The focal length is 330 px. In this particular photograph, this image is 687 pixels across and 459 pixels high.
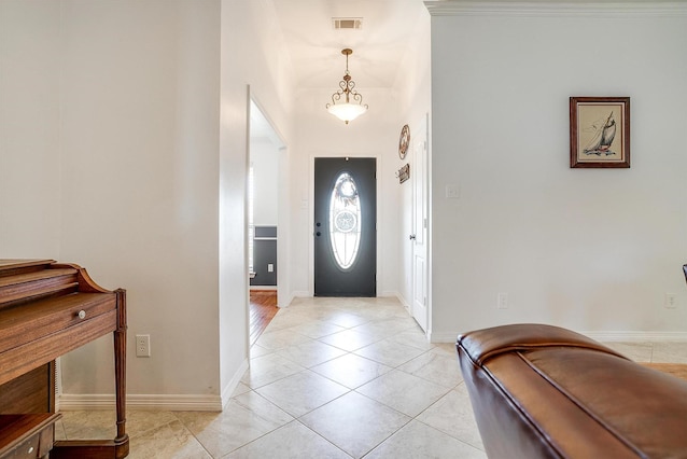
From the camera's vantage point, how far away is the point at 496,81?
282cm

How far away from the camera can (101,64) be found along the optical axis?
5.89 ft

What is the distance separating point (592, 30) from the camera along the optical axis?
2.81 m

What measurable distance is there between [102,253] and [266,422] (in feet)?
4.11

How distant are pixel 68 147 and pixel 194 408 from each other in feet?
5.15

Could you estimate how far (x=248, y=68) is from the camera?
7.59ft

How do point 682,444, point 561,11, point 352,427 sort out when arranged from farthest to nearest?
1. point 561,11
2. point 352,427
3. point 682,444

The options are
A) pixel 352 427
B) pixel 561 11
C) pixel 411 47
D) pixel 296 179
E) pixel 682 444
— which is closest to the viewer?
pixel 682 444

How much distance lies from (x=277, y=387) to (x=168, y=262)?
3.28 ft

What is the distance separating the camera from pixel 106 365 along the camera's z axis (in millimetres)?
1814

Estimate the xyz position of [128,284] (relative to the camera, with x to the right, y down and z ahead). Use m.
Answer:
(-1.16, 0.30, 1.79)

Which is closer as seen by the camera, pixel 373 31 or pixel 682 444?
pixel 682 444

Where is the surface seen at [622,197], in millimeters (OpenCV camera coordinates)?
(2373, -269, 2820)

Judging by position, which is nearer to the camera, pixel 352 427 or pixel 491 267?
pixel 352 427

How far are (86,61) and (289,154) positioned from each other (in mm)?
2559

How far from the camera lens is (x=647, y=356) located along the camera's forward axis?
2.51 m

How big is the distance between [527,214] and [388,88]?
2.73 metres

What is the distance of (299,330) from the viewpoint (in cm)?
319

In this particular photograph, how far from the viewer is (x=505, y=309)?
281cm

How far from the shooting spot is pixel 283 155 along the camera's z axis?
13.7 feet

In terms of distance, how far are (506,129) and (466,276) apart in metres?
1.29

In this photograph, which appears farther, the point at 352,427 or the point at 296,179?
the point at 296,179

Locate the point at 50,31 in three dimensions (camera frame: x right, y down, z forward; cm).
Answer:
(-154, -104, 174)
